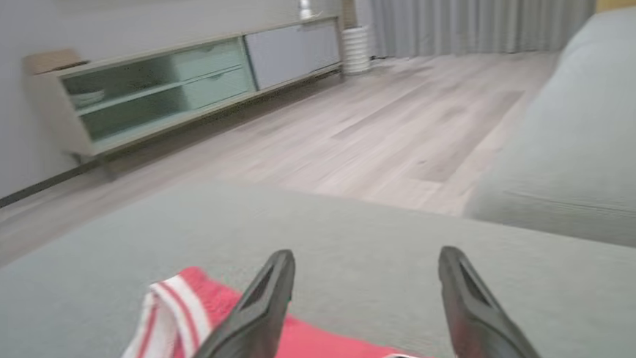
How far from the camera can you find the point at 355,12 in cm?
327.3

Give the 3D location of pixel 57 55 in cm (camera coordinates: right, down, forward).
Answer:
(-114.3, -53.7, 179.7)

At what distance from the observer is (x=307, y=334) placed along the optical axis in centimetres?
21.2

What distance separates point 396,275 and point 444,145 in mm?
1301

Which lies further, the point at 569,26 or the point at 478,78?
the point at 569,26

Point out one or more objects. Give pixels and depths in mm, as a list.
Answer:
- low TV cabinet [186,83]: 2036 mm

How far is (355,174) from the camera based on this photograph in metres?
1.362

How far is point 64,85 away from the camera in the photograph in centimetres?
177.0

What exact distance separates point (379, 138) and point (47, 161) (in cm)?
159.2

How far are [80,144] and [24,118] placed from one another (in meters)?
0.273

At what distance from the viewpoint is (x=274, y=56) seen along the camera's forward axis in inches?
95.92

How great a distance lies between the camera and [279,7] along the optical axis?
280.4 centimetres

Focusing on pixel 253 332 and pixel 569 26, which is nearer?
pixel 253 332

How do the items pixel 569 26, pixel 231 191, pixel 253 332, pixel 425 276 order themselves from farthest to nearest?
pixel 569 26 > pixel 231 191 > pixel 425 276 > pixel 253 332

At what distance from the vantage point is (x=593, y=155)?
414 mm

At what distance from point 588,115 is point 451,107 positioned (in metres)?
1.446

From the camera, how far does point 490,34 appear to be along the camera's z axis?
10.165 feet

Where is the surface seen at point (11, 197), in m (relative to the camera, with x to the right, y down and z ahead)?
(-1.409, 0.092, 1.807)
